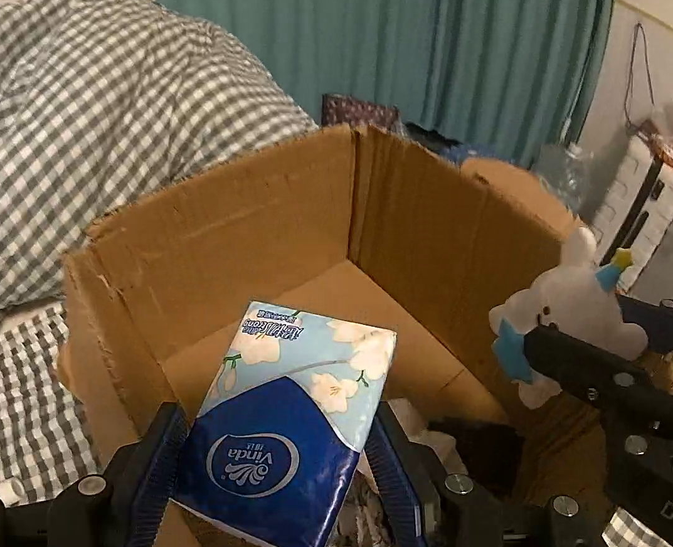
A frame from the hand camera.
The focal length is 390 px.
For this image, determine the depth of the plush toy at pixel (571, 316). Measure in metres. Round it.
0.13 metres

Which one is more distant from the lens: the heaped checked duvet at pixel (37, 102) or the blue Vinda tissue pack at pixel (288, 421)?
the heaped checked duvet

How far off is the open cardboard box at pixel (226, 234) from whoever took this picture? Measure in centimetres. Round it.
27 centimetres

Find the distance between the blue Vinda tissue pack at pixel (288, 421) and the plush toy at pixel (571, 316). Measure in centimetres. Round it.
11 centimetres

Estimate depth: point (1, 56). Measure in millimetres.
242 millimetres

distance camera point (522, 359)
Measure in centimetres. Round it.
14 centimetres

